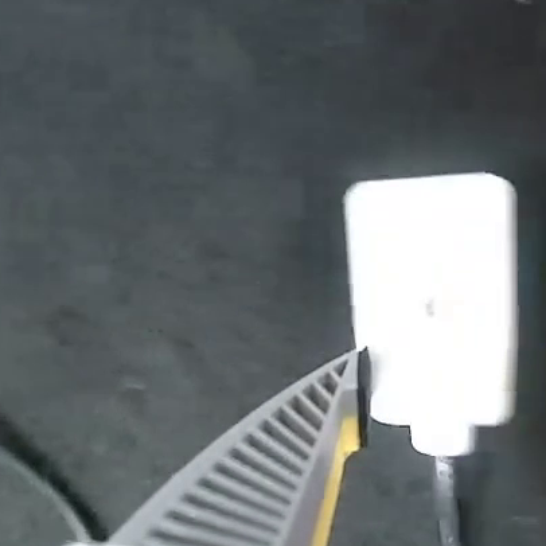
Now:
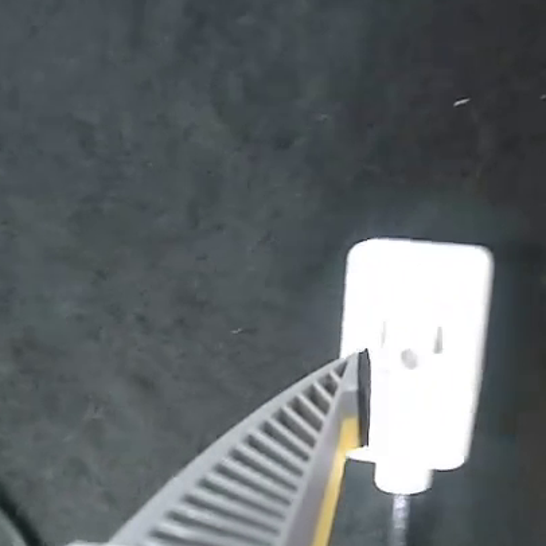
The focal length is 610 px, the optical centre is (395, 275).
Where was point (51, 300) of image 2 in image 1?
[77, 269]
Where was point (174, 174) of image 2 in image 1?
[181, 119]
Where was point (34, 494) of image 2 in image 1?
[86, 468]
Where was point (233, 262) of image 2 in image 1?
[254, 209]
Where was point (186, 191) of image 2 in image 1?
[196, 137]
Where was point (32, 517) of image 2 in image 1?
[87, 491]
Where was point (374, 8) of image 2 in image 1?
out of view
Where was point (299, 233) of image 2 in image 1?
[320, 168]
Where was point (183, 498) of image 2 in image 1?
on the gripper
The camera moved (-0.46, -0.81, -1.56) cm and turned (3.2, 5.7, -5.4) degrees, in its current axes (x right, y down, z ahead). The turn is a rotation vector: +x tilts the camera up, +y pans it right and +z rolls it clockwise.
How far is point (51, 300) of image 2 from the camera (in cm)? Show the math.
In image 1: (77, 269)
Lens distortion: small
Without the rotation = (77, 269) rotated by (-3.2, -5.7, 5.4) degrees = (-4, 269)
Shift in x = -4 - 51 = -55 px
Pixels from centre = -4 - 395 = -399 px
Depth = (focal length · move right - pixels from centre · move ahead) / shift = (610 · (-0.46) - (-399) · (-1.56)) / (-55) = (-280.6 - 622.44) / (-55) = -903.04 / (-55) = 16.4 cm
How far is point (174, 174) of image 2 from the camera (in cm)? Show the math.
In image 1: (181, 119)
Lens distortion: small
Without the rotation = (181, 119) rotated by (-3.2, -5.7, 5.4) degrees = (129, 127)
Shift in y = 127 - 174 = -47 px
Pixels from centre = 127 - 275 = -148 px
Depth = (focal length · move down - pixels from centre · move ahead) / shift = (610 · (-0.81) - (-148) · (-1.56)) / (-47) = (-494.1 - 230.88) / (-47) = -724.98 / (-47) = 15.4 cm
